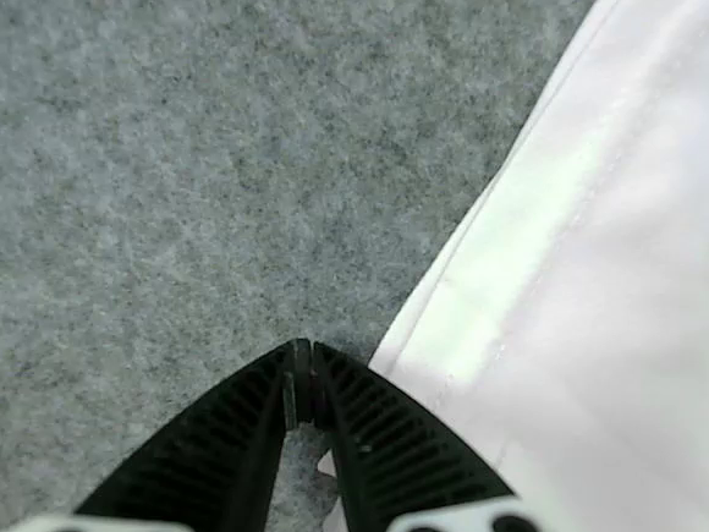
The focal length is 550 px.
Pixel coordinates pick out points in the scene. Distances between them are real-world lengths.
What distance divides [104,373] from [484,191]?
100 millimetres

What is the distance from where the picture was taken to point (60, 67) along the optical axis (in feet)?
0.424

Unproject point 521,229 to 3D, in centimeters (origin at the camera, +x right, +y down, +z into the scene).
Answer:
(3.6, -0.8, 12.4)

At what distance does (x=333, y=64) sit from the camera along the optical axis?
0.415 feet

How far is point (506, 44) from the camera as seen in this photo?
0.410 ft

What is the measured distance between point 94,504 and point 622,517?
110 mm

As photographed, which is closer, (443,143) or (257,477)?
(257,477)

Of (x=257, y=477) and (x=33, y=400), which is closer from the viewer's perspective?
(x=257, y=477)

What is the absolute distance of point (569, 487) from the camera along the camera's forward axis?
12.6 cm

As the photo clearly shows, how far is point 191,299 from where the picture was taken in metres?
0.131

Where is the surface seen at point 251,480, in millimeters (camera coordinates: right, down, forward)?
(-16, 34, 87)

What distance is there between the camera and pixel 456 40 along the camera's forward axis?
12.5 centimetres

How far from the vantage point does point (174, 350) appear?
0.132 meters

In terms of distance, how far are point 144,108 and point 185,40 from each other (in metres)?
0.018

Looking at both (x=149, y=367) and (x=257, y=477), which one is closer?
(x=257, y=477)

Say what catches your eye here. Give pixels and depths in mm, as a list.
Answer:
- white shirt (569, 283): 123 mm

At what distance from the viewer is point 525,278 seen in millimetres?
123

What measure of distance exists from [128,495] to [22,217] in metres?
0.083
